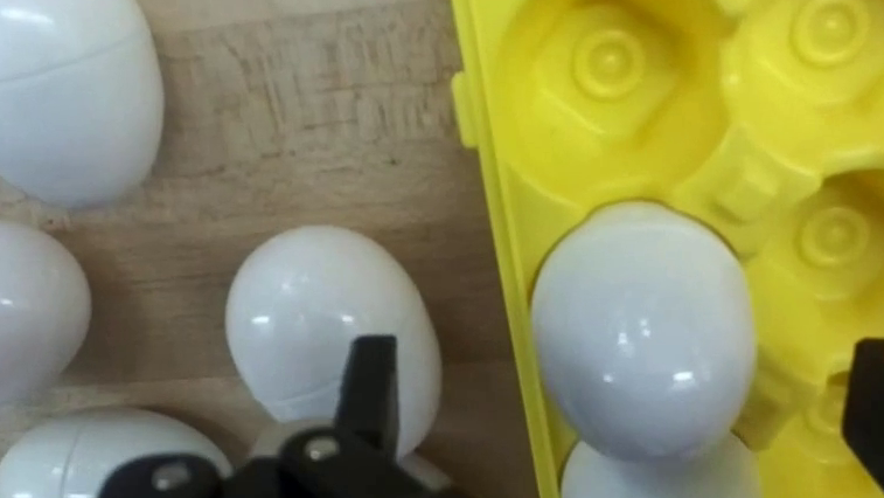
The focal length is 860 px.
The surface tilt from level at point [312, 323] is 25°.
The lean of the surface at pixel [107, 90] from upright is 29°.
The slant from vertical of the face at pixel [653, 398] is 78°.
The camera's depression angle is 66°.
